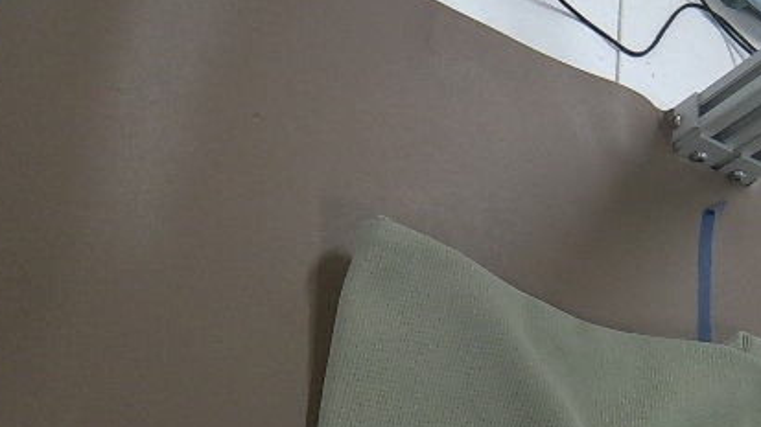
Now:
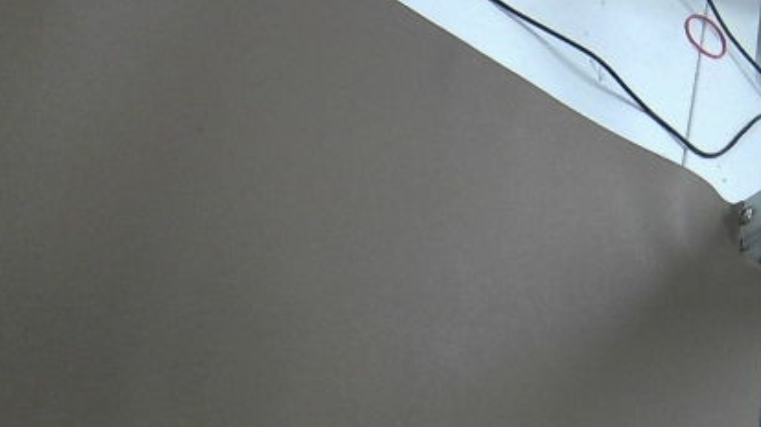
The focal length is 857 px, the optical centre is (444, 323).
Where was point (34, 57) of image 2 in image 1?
[120, 73]
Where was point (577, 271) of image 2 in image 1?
[550, 187]
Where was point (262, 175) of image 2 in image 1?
[306, 145]
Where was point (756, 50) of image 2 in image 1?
out of view
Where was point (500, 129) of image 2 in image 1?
[477, 75]
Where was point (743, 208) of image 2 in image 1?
[673, 115]
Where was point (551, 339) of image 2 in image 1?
[537, 245]
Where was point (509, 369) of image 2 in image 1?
[509, 272]
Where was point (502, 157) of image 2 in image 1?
[481, 99]
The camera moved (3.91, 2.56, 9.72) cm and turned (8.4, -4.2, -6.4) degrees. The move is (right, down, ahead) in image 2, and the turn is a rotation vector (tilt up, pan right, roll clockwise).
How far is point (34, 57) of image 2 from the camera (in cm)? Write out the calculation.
Match in image 1: (120, 73)
Lens distortion: small
Without the rotation = (120, 73) rotated by (-8.4, 4.2, 6.4) degrees = (220, 180)
Disparity in x = 220 - 34 = 186 px
Pixels from centre = 220 - 444 = -224 px
Depth = (focal length × move right - pixels from centre × move ahead) / disparity = (857 × 3.91 - (-224) × 9.72) / 186 = (3350.87 - (-2177.28)) / 186 = 5528.15 / 186 = 29.7 cm
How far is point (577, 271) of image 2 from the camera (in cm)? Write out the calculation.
Match in image 1: (550, 187)
Lens distortion: small
Without the rotation = (550, 187) rotated by (-8.4, 4.2, 6.4) degrees = (620, 329)
Disparity in y = 329 - 271 = 58 px
Pixels from centre = 329 - 323 = 6 px
Depth = (focal length × move down - pixels from centre × move ahead) / disparity = (857 × 2.56 - 6 × 9.72) / 58 = (2193.92 - 58.32) / 58 = 2135.6 / 58 = 36.8 cm
